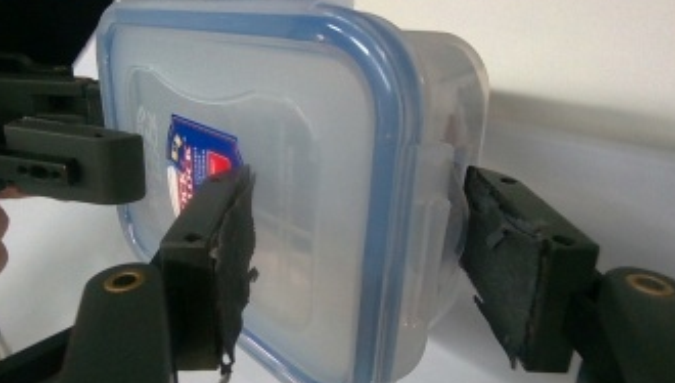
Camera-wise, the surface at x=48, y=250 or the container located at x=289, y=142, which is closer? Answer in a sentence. Of the surface at x=48, y=250 and the container located at x=289, y=142, the one in front from the camera's view is the container located at x=289, y=142.
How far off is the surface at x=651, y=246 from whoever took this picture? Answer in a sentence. The surface at x=651, y=246 lies at roughly 155 mm from the camera.
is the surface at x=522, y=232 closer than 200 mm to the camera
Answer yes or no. Yes.
